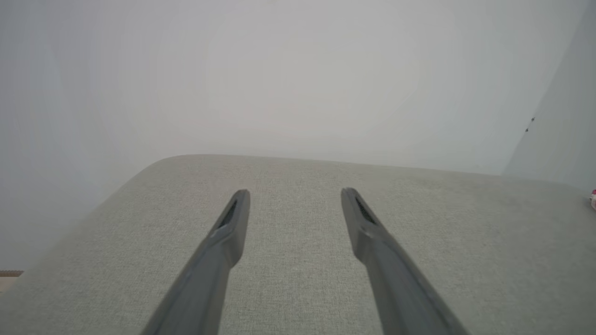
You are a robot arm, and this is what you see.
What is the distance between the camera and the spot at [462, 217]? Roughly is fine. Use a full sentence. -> Relative to the camera, the spot at [462, 217] sits at a depth of 35 cm.
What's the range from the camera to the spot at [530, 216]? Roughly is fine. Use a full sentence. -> From the look of it, the spot at [530, 216] is 37 cm from the camera.
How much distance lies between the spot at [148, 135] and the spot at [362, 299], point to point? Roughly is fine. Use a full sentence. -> Measured in 3D, the distance from the spot at [148, 135] to the spot at [362, 299] is 70 cm.
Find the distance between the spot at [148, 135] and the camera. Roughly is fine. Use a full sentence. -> Looking through the camera, the spot at [148, 135] is about 67 cm away.
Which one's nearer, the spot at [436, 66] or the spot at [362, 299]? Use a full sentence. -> From the camera's viewpoint, the closer of the spot at [436, 66] and the spot at [362, 299] is the spot at [362, 299].
